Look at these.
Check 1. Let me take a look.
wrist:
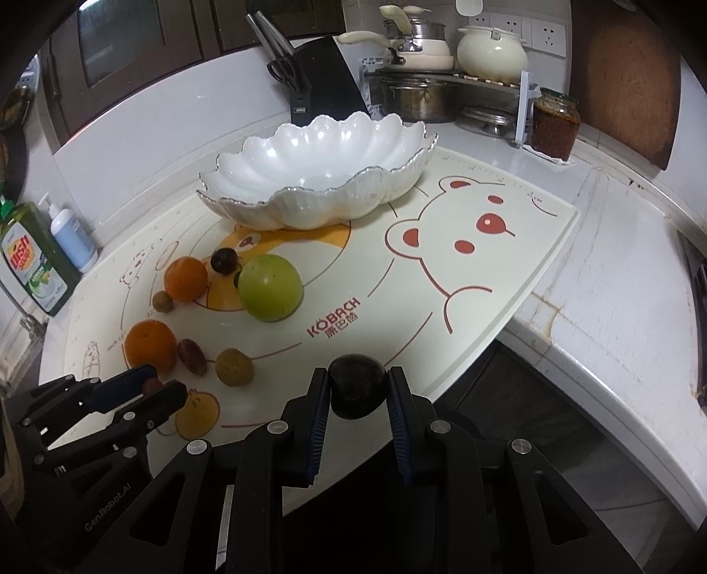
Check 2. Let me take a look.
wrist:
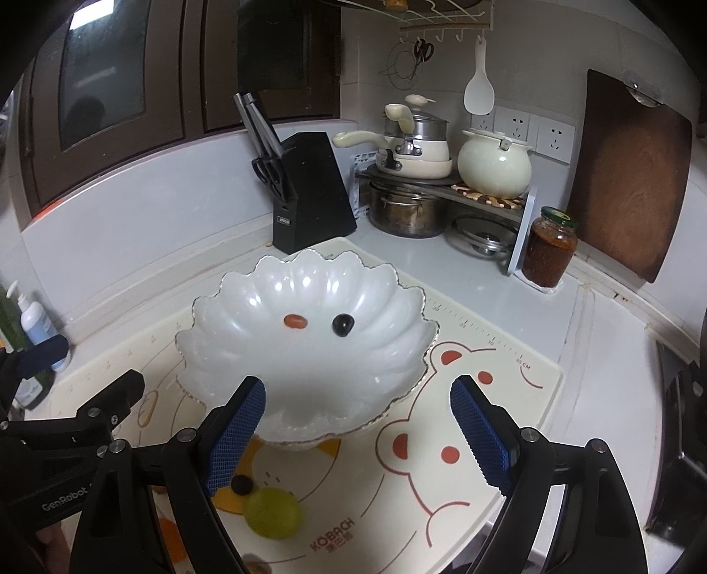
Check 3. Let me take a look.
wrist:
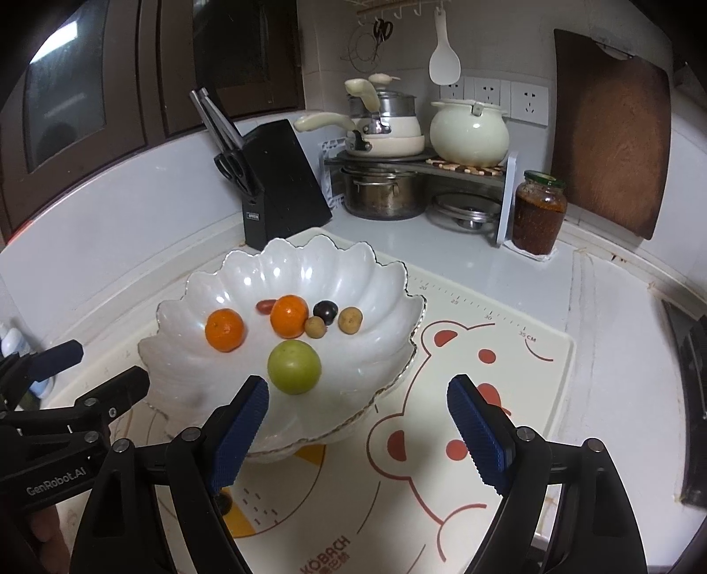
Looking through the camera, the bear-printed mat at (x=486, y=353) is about 268 millimeters away.
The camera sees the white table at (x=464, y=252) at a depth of 442 millimeters.
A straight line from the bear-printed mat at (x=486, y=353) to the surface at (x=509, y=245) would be 283 millimeters long.
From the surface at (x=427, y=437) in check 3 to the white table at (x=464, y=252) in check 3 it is 337 millimeters.
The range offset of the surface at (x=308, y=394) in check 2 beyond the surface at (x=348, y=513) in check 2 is 94 millimeters.
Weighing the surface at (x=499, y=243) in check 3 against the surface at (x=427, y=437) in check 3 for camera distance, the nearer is the surface at (x=427, y=437) in check 3.
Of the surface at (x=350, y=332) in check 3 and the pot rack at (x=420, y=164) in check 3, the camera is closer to the surface at (x=350, y=332) in check 3.
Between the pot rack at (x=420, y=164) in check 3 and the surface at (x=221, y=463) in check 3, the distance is 529 millimeters.
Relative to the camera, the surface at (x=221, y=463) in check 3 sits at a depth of 65 millimeters.
